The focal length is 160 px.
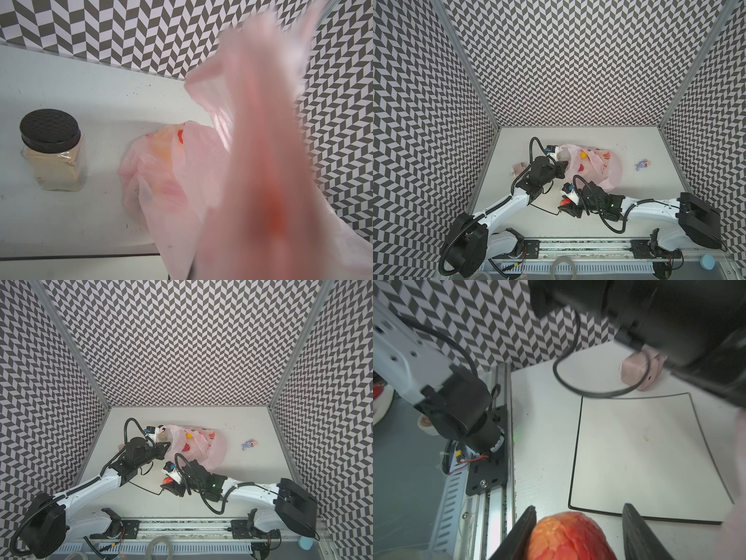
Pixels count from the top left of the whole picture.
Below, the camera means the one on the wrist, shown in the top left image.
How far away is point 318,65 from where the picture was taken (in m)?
0.552

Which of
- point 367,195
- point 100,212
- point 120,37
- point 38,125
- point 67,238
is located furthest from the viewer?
point 367,195

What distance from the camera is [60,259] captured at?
0.188 meters

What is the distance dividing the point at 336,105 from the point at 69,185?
0.769 meters

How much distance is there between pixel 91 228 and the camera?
216 millimetres

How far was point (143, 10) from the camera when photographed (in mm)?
375

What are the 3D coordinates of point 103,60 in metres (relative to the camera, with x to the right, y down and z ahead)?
(-0.198, -0.179, 0.420)

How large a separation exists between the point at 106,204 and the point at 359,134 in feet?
2.430

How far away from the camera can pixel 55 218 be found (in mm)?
211

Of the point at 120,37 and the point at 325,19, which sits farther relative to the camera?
the point at 325,19

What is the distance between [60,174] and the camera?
19.8cm

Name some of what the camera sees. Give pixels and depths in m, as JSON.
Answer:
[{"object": "jar", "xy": [53, 150], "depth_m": 0.167}]

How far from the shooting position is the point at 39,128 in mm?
166

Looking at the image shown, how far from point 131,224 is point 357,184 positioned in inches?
28.06

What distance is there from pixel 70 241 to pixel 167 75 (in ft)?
1.484

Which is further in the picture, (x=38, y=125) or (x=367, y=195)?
(x=367, y=195)

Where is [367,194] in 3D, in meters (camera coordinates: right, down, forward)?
(0.608, 0.167, 0.447)

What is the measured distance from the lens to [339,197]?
509 millimetres
